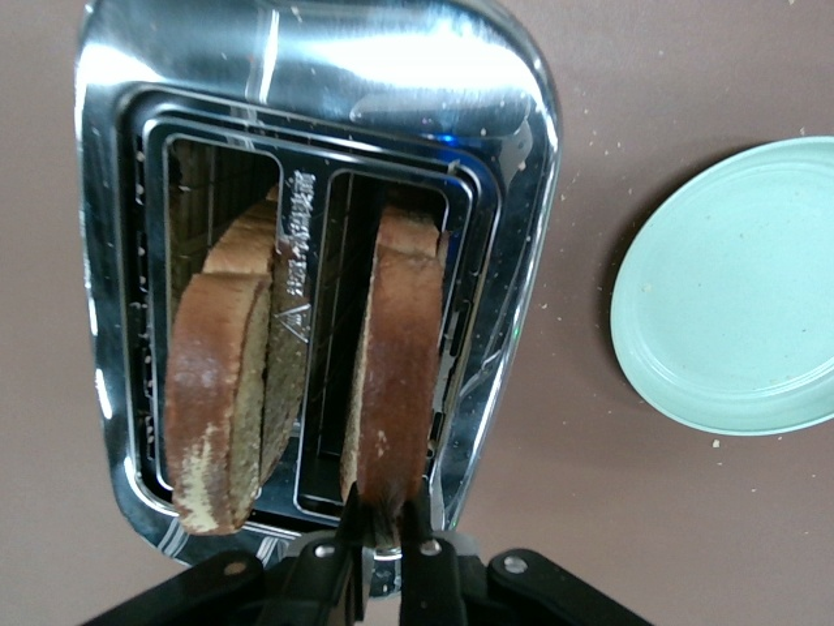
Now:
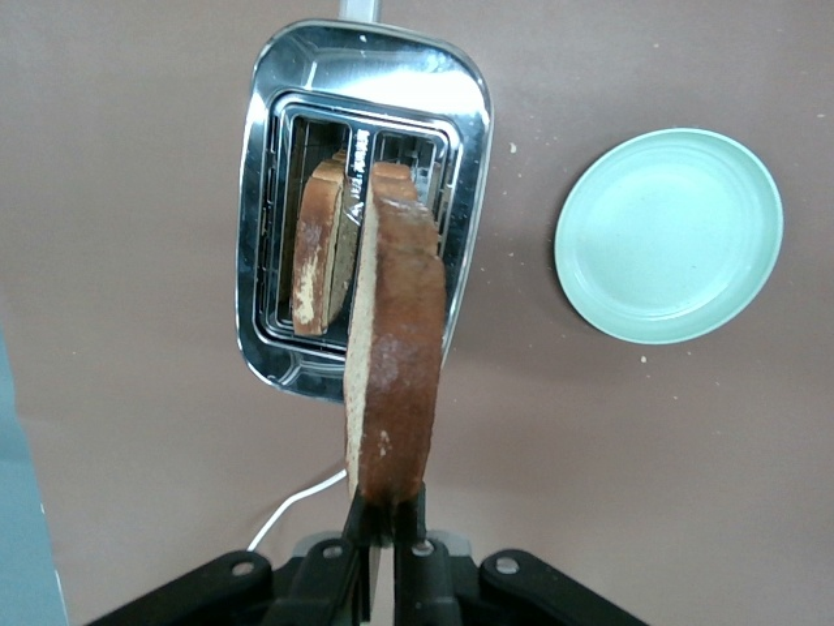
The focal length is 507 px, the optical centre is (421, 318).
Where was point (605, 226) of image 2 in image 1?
[682, 272]
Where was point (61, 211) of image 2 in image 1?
out of view
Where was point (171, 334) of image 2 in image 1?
[83, 393]
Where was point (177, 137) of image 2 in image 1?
[63, 131]
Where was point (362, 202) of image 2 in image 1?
[309, 302]
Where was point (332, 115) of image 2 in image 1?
[246, 139]
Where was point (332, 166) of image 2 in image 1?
[250, 237]
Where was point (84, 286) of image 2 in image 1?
out of view
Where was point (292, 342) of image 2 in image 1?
hidden
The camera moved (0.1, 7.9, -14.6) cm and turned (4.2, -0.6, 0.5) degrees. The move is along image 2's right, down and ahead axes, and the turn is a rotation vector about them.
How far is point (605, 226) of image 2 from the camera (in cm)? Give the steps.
Match in image 1: (682, 272)
Lens distortion: small
Corrected for the turn = (682, 272) rotated by (-4.2, 0.6, -0.5) degrees = (687, 307)
Shift in x = 687 - 605 = 82 px
Pixels from centre = 687 - 421 = 266 px
Depth = (focal length * move right - pixels from centre * move ahead) / shift = (507 * 0.1 - 266 * (-14.6)) / 82 = (50.7 - (-3883.6)) / 82 = 3934.3 / 82 = 48.0 cm
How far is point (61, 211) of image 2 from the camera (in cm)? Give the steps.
Match in image 1: out of view, so can't triangulate
Depth by eye: about 53.2 cm
